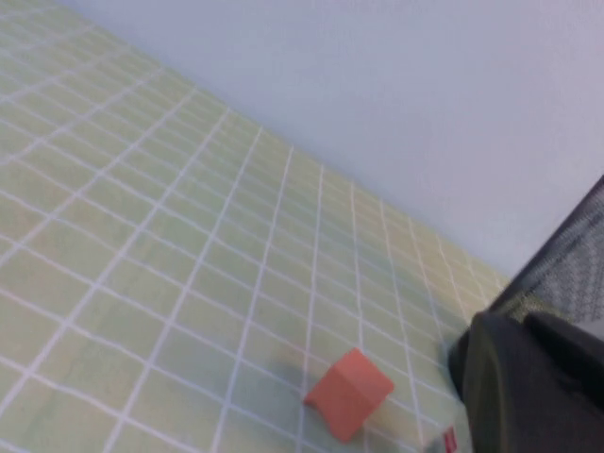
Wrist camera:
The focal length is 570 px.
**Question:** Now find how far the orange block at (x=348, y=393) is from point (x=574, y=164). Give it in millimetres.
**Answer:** Measured in 3D, the distance from point (x=574, y=164) to the orange block at (x=348, y=393) is 573 millimetres.

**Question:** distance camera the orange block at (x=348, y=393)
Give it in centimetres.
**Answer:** The distance from the camera to the orange block at (x=348, y=393) is 34.6 centimetres.

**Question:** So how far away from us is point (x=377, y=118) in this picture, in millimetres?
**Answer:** Point (x=377, y=118) appears at a camera distance of 770 millimetres.

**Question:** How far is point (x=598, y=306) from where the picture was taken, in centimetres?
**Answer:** The range from the camera to point (x=598, y=306) is 44.0 centimetres.

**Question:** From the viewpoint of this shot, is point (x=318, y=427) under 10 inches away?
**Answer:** nope

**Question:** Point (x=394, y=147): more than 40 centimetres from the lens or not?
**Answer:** yep

